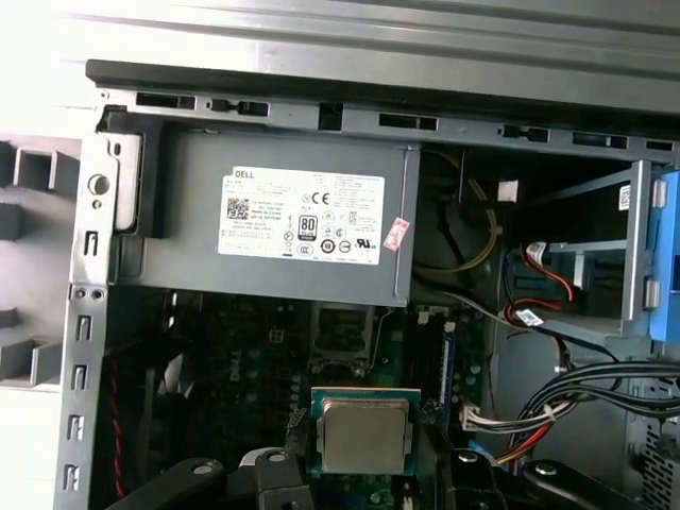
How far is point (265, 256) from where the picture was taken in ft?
0.664

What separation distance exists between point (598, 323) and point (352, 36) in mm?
295

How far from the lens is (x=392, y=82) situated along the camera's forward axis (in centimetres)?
36.3

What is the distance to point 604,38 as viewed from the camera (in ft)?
1.198

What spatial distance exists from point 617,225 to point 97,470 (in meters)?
0.284

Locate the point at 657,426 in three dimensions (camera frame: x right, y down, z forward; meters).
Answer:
(0.262, 0.136, 0.342)

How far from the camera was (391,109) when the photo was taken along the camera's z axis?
0.194 m

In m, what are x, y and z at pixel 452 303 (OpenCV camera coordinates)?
(0.094, 0.035, 0.348)

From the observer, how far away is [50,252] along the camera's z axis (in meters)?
0.351

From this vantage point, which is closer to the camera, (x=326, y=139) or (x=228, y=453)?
(x=326, y=139)

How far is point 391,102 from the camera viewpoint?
0.193m

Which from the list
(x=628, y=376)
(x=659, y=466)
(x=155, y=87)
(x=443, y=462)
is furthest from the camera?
(x=659, y=466)

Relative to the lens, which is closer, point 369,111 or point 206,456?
point 369,111

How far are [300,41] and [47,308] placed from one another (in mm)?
312

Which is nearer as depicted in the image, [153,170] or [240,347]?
[153,170]

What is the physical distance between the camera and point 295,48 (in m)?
0.361

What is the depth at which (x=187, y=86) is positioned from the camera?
190 mm

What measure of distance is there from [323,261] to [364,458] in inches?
3.52

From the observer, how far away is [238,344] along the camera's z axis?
1.123ft

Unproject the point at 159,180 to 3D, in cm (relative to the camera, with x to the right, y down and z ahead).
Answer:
(-8.3, -3.8, 19.5)

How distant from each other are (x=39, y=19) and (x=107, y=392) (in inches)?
13.73

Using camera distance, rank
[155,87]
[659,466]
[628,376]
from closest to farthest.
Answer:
[155,87]
[628,376]
[659,466]

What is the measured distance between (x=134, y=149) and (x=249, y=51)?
216 millimetres
